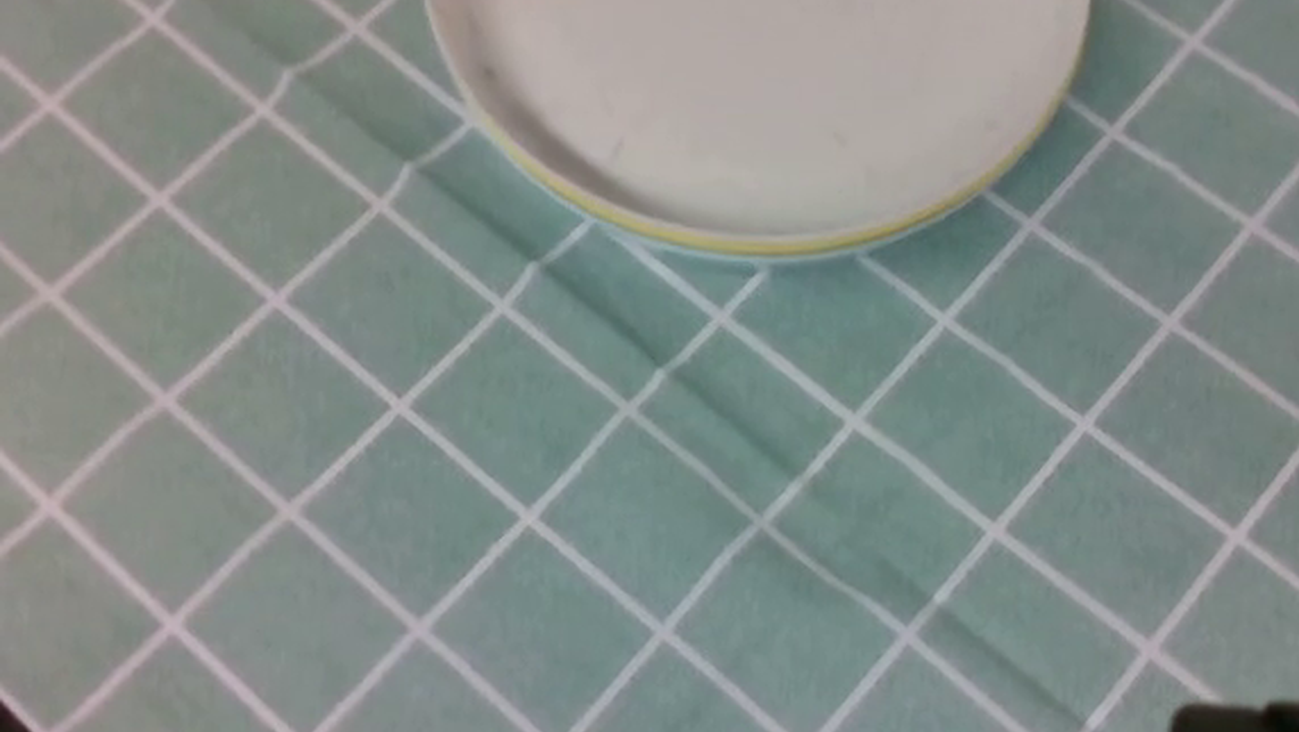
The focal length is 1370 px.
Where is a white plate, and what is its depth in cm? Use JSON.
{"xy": [761, 30], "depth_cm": 42.6}
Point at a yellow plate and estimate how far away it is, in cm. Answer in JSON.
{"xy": [773, 237], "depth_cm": 37.9}
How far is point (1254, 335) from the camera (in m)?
0.397
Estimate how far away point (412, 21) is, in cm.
42.8
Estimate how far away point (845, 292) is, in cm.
39.7
